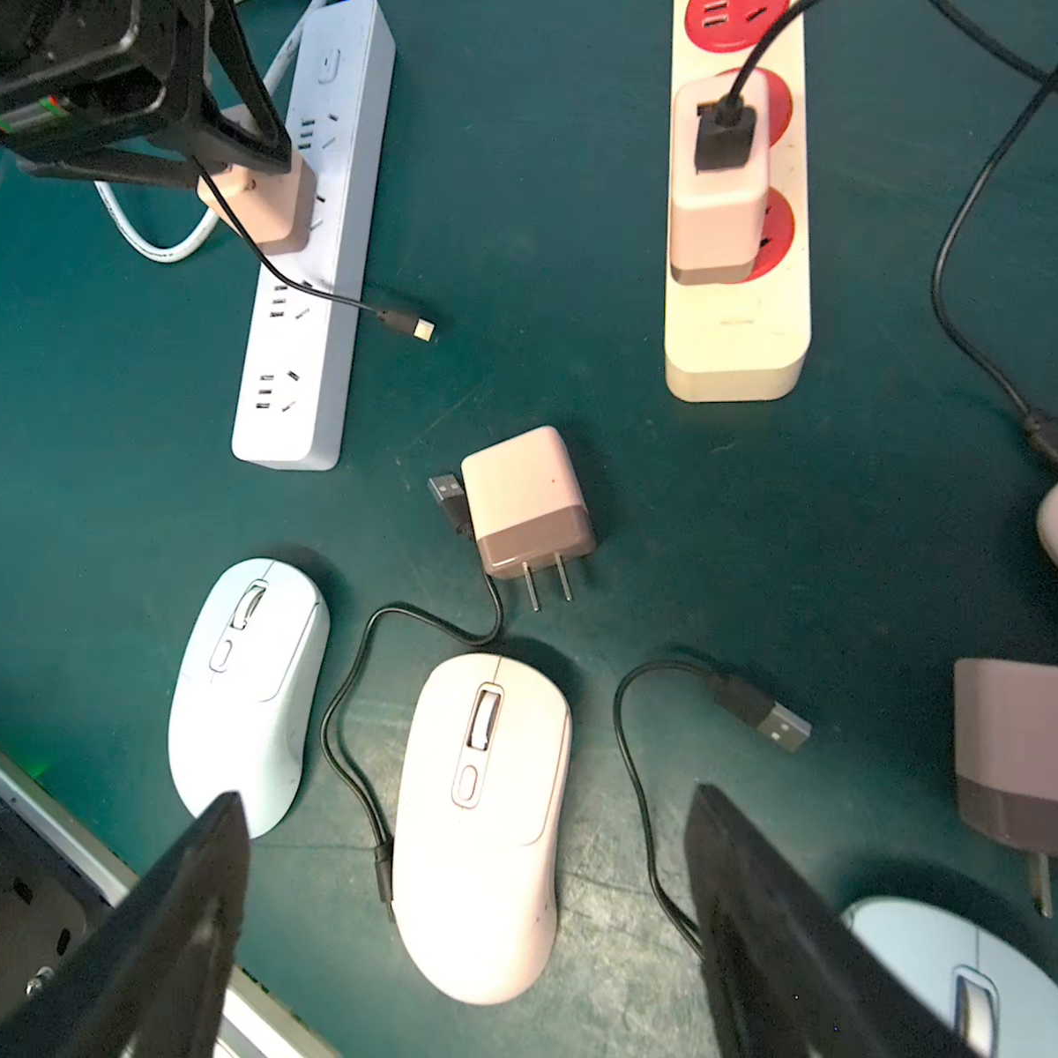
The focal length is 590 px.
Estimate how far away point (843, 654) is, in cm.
20.1
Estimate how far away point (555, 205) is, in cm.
27.6
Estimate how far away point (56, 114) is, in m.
0.19
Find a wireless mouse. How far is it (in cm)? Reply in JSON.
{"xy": [491, 721], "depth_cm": 20.8}
